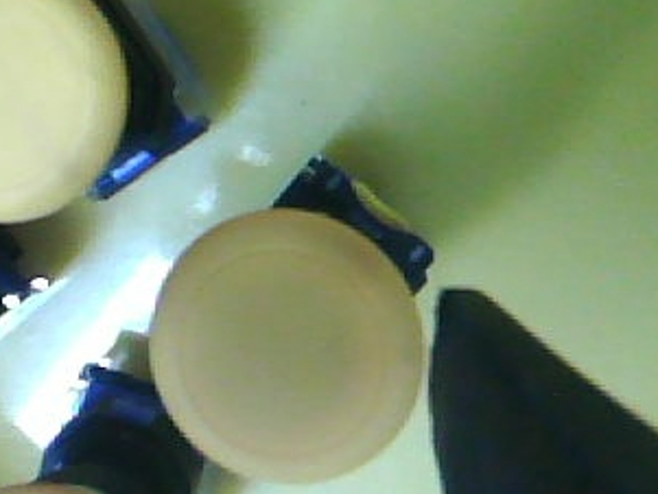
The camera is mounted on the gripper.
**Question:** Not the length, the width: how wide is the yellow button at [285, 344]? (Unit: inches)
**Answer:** Just about 1.4 in.

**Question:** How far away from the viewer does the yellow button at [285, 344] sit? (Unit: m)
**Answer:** It's about 0.145 m away.

